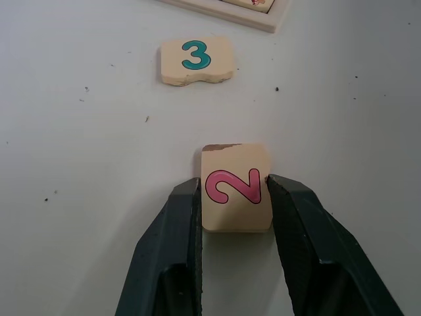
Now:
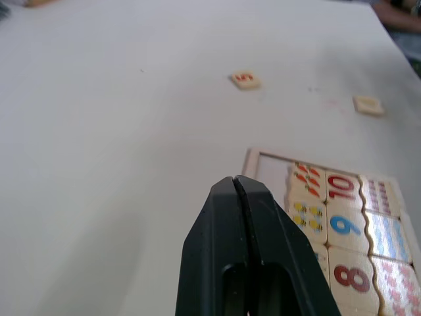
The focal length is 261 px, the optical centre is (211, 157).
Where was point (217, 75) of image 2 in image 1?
out of view
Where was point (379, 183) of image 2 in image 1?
out of view
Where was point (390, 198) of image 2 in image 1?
out of view
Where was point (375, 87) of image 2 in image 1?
out of view
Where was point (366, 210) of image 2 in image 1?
out of view
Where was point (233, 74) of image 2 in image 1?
out of view
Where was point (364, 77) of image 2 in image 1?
out of view
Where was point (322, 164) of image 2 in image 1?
out of view
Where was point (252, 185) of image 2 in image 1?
on the gripper
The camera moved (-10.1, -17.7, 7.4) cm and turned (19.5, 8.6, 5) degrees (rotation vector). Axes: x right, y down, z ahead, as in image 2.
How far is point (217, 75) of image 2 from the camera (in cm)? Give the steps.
In image 1: out of view, so can't triangulate
Depth by eye ~ 33.7 cm
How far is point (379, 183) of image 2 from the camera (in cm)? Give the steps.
In image 1: out of view, so can't triangulate
Depth by eye ~ 22.1 cm
